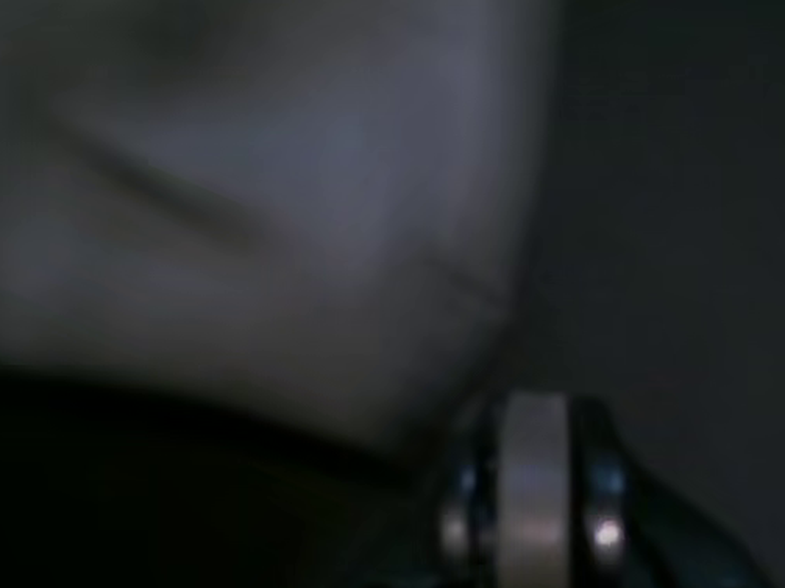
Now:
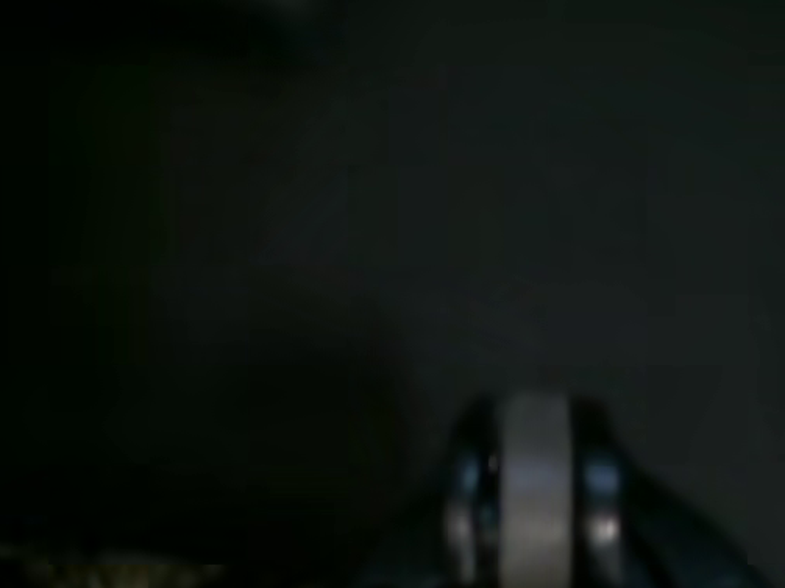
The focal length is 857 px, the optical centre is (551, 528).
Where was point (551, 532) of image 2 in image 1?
moved
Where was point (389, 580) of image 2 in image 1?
on the gripper
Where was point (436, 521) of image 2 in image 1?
on the gripper
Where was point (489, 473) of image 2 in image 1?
on the gripper
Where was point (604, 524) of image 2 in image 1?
on the gripper
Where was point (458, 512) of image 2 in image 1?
on the gripper
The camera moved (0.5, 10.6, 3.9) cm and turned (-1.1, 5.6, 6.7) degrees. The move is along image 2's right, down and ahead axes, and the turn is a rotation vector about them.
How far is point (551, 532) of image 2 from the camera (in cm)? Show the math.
Match in image 1: it moved, so can't triangulate
Depth by eye ~ 9.2 cm
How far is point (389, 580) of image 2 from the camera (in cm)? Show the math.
Match in image 1: it moves with the camera, so can't triangulate
Depth by eye ~ 8.2 cm
